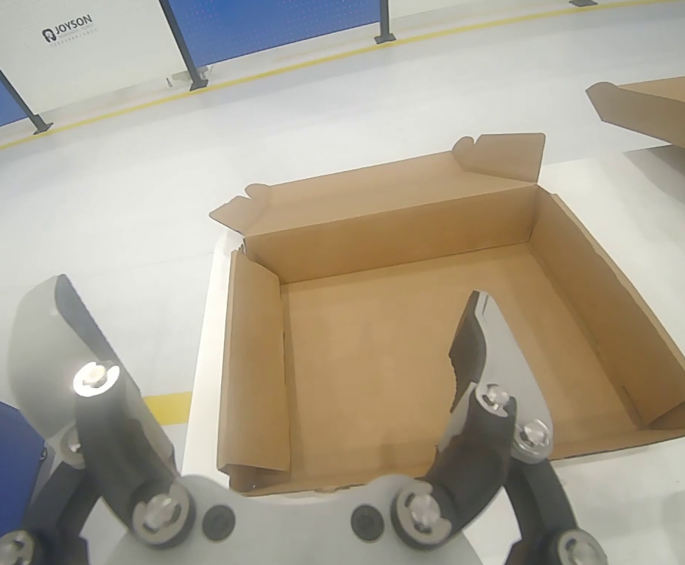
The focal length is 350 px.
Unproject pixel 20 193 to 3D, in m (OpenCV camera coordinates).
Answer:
(-2.133, -0.595, 2.029)

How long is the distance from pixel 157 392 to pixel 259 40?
97.49 inches

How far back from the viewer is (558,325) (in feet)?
1.120

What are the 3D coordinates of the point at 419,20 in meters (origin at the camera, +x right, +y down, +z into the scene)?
(0.559, -1.889, 2.539)

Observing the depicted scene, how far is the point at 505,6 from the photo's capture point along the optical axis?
8.281 ft

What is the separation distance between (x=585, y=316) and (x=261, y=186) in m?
0.478

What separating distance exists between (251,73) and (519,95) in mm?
1855

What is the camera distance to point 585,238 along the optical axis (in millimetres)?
320

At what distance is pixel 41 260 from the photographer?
1601 millimetres

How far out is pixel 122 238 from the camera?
1.620m

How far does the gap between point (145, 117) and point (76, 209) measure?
0.986 metres

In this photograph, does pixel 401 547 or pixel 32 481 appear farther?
pixel 32 481

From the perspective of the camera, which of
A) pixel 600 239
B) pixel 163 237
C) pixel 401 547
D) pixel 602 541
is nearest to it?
pixel 401 547

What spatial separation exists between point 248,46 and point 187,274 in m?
1.954

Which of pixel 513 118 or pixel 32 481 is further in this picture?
pixel 513 118

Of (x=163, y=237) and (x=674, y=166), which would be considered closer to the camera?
(x=674, y=166)

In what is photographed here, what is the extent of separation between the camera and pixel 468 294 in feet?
1.232

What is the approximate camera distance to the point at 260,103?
2255 mm

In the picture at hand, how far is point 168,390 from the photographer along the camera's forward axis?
113.9 centimetres

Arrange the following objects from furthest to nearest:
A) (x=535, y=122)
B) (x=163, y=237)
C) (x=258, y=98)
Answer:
(x=258, y=98) → (x=535, y=122) → (x=163, y=237)

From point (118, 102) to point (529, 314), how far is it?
10.957ft

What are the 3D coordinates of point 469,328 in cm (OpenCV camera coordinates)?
(3.9, 1.4, 11.5)

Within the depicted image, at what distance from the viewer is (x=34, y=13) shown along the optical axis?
1933 mm
